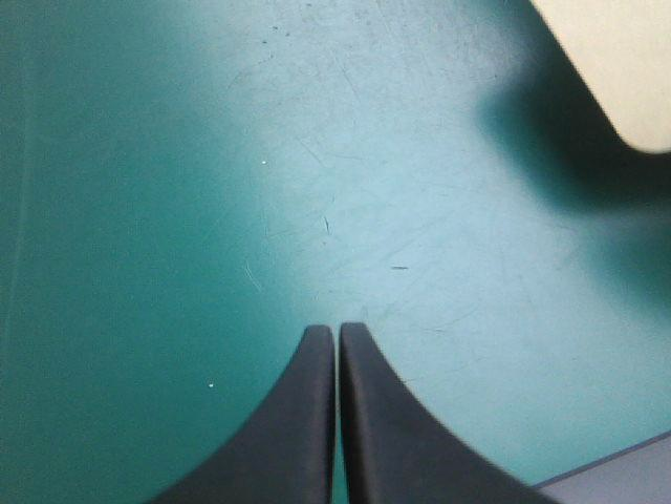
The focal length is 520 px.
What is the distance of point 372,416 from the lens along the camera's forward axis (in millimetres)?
78

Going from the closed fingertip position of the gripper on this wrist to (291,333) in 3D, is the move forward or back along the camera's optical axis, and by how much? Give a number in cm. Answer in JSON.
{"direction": "forward", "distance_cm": 17.7}

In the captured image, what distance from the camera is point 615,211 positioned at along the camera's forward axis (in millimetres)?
311

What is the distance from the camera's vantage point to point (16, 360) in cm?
29.9

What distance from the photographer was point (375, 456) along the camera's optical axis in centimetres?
6.8

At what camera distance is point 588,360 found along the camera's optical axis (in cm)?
28.6

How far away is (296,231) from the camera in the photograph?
1.035ft

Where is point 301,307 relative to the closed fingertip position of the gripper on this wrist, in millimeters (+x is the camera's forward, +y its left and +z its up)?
(182, 19, -16)

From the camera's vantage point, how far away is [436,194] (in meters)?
0.319

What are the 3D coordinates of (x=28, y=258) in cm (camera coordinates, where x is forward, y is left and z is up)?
(31.8, 18.3, -2.0)

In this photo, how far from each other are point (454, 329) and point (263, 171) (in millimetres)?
150

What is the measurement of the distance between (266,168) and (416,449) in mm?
274

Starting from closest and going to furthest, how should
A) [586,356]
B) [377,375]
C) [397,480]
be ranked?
[397,480], [377,375], [586,356]

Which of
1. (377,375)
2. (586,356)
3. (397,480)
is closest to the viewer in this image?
(397,480)

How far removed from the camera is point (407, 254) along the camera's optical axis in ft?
1.012

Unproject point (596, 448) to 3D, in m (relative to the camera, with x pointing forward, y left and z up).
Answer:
(0.273, -0.138, -0.116)

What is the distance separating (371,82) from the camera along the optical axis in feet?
1.132

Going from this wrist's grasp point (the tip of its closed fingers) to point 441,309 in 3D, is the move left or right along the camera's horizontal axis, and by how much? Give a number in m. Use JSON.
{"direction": "right", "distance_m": 0.062}

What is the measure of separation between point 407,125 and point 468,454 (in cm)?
28.4

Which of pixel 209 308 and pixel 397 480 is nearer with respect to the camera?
pixel 397 480

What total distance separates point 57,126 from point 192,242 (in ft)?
0.411

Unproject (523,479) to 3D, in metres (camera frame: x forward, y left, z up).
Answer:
(0.270, -0.099, -0.131)

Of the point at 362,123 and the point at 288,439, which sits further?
the point at 362,123

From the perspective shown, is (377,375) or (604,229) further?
(604,229)

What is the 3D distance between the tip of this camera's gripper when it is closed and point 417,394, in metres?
0.181

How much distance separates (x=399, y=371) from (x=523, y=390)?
6.7 cm

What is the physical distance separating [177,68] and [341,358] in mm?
306
